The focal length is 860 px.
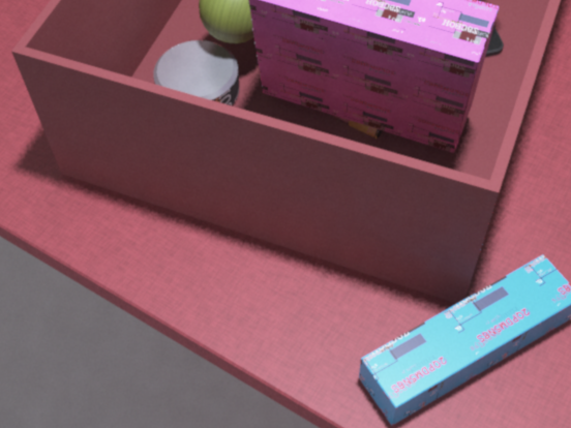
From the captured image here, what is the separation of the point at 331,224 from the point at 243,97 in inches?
8.61

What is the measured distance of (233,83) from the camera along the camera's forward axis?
0.847 m

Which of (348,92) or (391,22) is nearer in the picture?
(391,22)

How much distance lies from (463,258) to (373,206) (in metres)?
0.084

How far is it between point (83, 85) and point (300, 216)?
210mm

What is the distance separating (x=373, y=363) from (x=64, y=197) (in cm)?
34.2

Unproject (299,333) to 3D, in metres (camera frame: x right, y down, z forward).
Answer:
(0.012, 0.102, 0.734)

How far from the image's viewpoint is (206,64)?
85.7 centimetres

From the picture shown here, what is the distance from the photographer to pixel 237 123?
0.654 metres

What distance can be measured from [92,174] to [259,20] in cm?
21.8

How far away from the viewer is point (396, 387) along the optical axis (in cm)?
66.3

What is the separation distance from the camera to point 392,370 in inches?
26.40

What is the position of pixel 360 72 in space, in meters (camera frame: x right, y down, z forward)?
(0.066, -0.124, 0.754)

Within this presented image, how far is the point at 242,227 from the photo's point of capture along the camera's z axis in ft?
2.567

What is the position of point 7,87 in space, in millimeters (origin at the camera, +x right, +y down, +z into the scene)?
(-294, -134, 899)

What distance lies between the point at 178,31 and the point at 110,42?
12.0 cm

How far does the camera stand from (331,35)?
719 millimetres

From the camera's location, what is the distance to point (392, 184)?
2.106ft

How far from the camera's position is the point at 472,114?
0.857 m
